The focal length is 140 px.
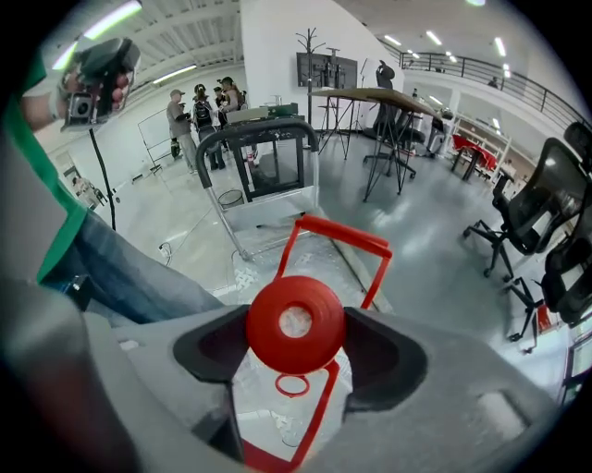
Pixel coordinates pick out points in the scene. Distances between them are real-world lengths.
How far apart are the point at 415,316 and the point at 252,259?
3.033ft

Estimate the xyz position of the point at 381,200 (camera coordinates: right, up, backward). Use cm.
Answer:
(67.0, 32.0, -101.6)

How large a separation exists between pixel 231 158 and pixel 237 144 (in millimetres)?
2562

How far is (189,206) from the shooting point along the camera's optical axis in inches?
62.35

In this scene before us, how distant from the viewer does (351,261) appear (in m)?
0.76

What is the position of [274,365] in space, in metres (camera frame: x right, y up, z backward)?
(-0.014, -0.074, -0.065)

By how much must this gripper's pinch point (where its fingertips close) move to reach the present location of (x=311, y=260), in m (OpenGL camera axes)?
(0.080, -0.070, -0.713)

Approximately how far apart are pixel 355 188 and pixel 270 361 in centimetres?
126.9

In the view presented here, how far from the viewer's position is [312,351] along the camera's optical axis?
65mm

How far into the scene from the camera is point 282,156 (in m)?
1.52

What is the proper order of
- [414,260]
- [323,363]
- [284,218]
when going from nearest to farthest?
[323,363] < [414,260] < [284,218]

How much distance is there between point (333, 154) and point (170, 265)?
2268 mm

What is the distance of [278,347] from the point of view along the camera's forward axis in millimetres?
67

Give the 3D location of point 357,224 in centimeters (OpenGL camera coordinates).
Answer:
(37.0, 9.1, -84.1)

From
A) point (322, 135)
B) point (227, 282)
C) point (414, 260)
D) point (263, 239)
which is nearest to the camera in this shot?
point (414, 260)

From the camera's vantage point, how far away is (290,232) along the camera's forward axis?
1.22 meters

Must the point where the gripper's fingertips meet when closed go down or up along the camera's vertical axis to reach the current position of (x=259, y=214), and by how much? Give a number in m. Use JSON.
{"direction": "up", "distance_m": 0.173}

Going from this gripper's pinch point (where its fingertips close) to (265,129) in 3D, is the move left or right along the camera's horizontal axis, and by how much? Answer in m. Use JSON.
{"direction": "left", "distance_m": 0.125}

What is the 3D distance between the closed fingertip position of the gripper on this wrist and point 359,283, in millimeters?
716

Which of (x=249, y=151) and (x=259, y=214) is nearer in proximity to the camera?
(x=259, y=214)

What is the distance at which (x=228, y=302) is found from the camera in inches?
32.72

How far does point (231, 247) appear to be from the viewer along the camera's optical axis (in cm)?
113.5

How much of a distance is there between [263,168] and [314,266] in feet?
3.63

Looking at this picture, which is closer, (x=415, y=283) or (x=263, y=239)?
(x=415, y=283)

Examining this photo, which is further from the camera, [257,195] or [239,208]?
[257,195]

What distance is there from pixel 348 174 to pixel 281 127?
1028 millimetres

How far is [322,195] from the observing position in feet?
3.45
